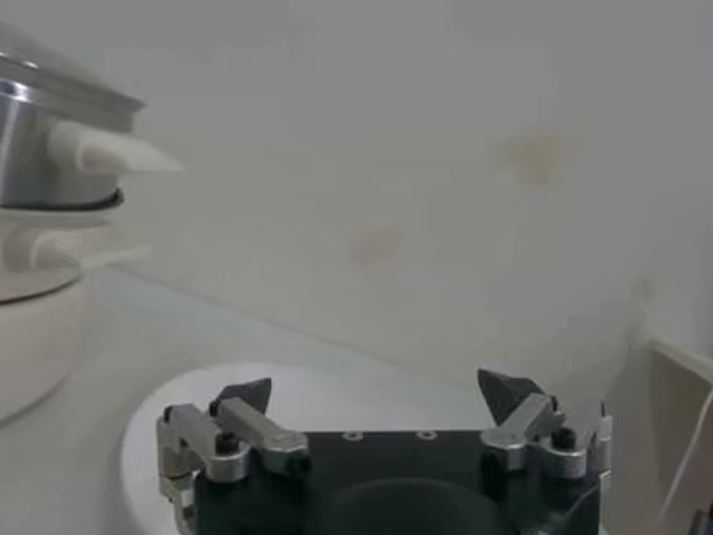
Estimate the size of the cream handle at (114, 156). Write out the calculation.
Real size ≈ 7.7 cm
Opposite edges: (48, 140), (173, 170)
Apparent size = √((173 − 48)² + (170 − 140)²) = 129 px
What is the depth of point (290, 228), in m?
0.656
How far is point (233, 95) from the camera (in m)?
0.633
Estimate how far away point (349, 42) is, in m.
0.620
